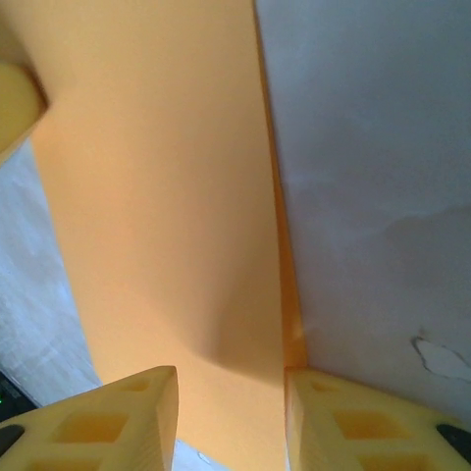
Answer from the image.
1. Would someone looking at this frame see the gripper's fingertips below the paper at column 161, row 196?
yes
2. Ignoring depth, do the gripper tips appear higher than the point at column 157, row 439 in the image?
yes
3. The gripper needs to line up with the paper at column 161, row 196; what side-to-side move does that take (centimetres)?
1.7 centimetres to the left
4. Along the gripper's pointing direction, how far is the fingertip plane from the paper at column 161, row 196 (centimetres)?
2.3 centimetres
